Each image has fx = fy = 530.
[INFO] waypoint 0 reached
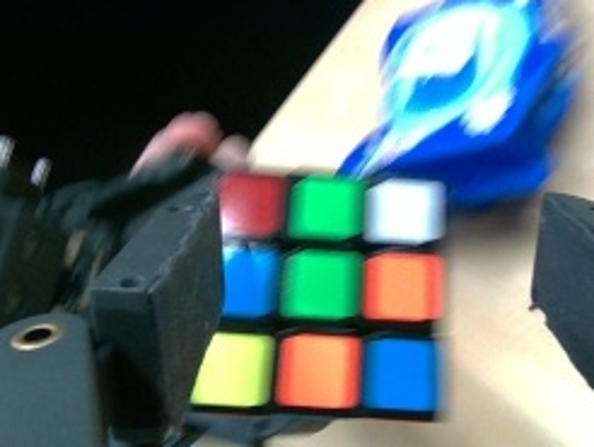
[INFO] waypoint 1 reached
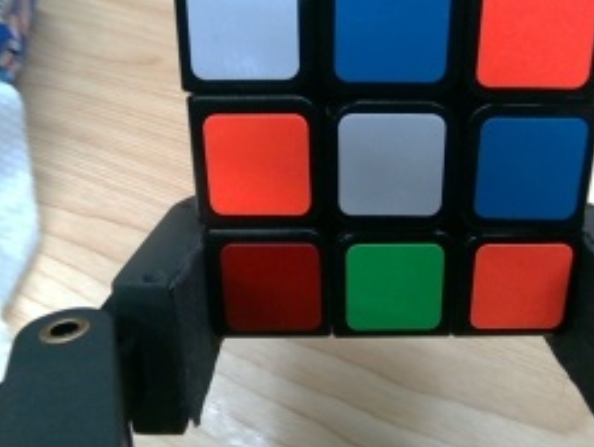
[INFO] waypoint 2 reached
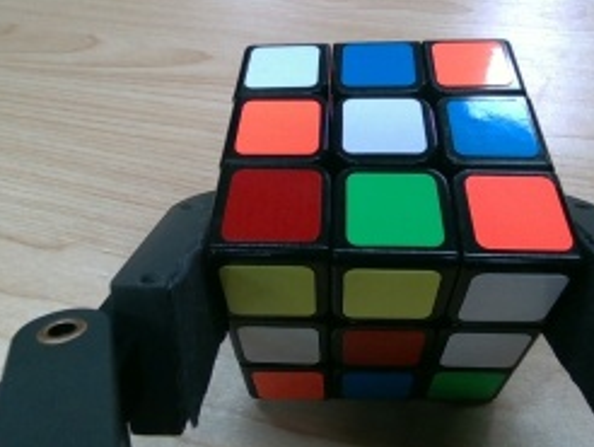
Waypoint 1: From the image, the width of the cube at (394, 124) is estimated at 1.5 cm.
